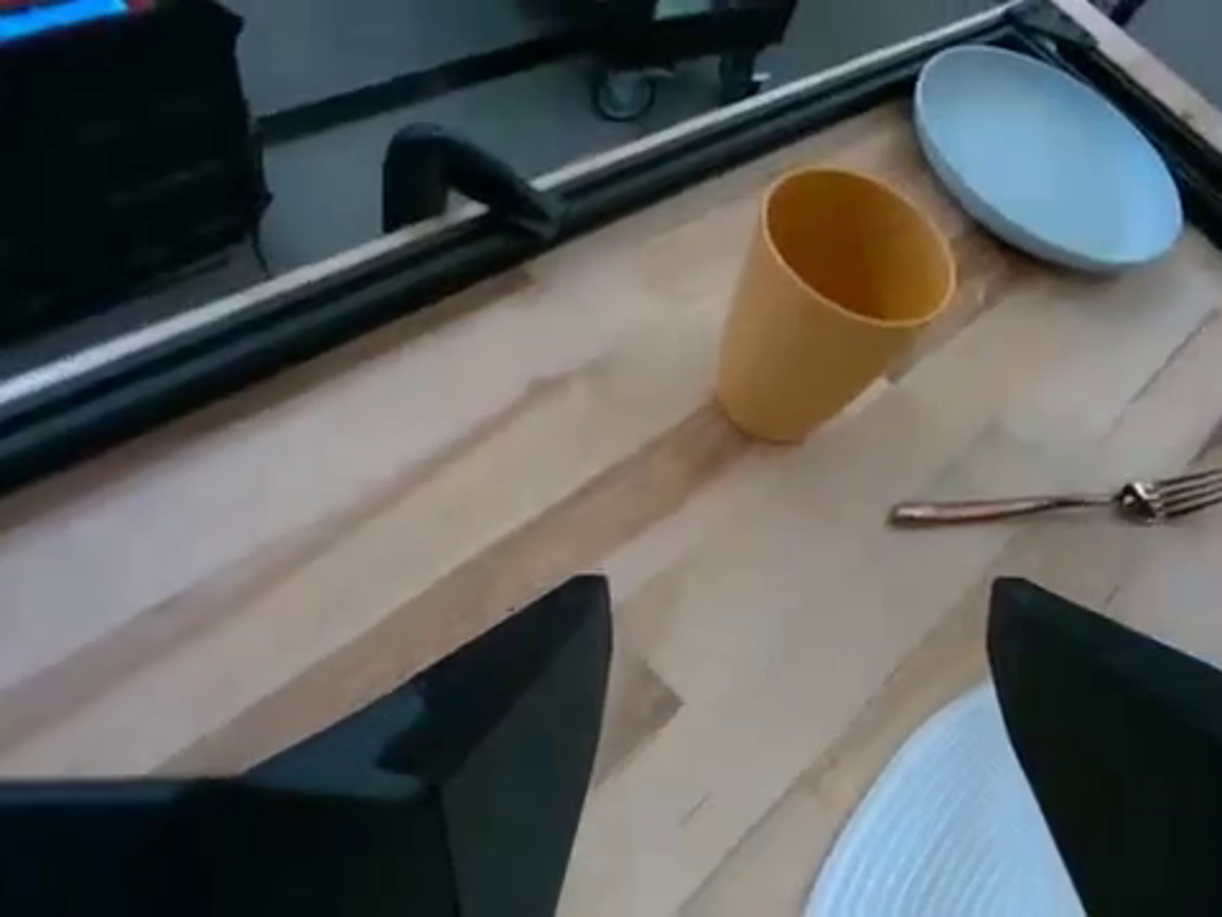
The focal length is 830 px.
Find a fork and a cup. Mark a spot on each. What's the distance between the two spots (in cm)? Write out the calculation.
Fork: pixel (1151, 500), depth ~ 42.7 cm
Cup: pixel (838, 243), depth ~ 34.2 cm
Offset in the image plane ~ 20.7 cm
Depth offset = 42.7 - 34.2 = 8.5 cm
Straight-line distance = sqrt(offset in the image plane**2 + depth offset**2) = sqrt(20.7**2 + 8.5**2) = 22.4 cm
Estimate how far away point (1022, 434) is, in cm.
42.7
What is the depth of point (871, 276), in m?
0.345
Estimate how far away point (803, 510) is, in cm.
36.1
